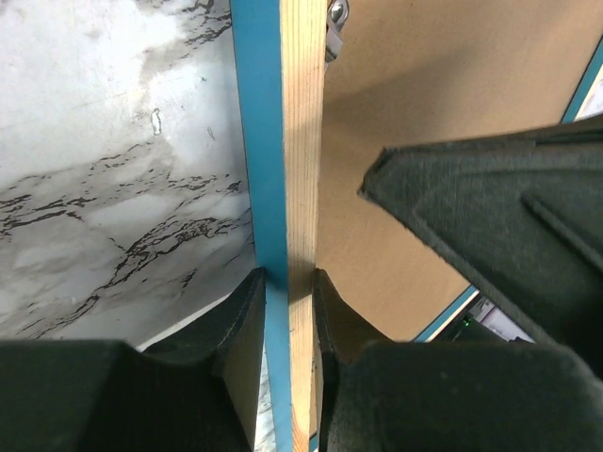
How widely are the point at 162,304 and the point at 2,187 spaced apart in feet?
0.20

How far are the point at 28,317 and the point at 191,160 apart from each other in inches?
2.36

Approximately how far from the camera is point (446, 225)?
3.43 inches

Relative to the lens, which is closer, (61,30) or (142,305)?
(61,30)

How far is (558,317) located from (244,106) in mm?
102

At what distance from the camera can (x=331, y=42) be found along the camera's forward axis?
0.333ft

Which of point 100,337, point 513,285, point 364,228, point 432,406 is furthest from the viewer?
point 364,228

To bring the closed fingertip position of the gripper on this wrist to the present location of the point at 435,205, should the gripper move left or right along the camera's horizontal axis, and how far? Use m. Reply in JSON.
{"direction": "right", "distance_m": 0.037}

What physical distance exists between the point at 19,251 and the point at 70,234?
0.44 inches

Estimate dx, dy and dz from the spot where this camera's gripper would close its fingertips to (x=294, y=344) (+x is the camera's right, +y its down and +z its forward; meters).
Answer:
(0.002, 0.032, 0.017)

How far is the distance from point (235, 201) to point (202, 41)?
5.1 centimetres

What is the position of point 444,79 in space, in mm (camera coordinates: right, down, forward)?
(60, -65, 159)

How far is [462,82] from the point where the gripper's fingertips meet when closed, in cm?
12.1

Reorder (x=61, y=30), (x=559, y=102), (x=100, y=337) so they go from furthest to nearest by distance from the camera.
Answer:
(x=559, y=102), (x=100, y=337), (x=61, y=30)

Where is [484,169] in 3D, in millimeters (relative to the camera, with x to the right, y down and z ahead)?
(40, -14, 81)

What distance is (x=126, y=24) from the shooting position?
78 millimetres

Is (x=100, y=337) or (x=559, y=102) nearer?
(x=100, y=337)

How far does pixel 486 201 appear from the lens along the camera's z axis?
0.09 meters

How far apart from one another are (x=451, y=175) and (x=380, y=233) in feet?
0.36

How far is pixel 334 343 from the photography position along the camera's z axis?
0.250ft

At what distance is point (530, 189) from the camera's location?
8.3 centimetres

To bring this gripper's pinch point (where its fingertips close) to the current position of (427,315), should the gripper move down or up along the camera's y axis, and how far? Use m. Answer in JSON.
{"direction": "down", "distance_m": 0.061}

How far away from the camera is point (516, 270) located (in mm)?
92

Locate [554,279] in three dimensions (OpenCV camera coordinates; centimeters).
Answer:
(6.3, 1.2, 9.2)

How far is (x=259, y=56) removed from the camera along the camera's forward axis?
9.1 cm

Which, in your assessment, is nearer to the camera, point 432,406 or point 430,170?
point 432,406

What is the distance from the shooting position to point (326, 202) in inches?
5.77
